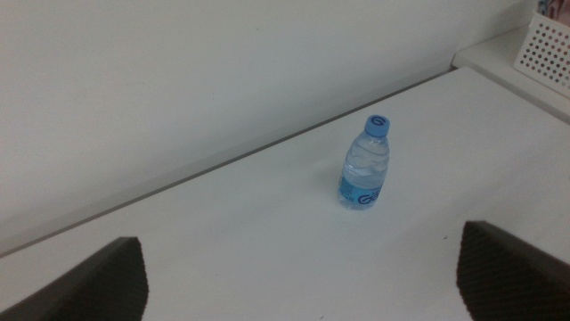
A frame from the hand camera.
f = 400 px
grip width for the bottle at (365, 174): 6.2cm
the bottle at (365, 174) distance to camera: 57.8cm
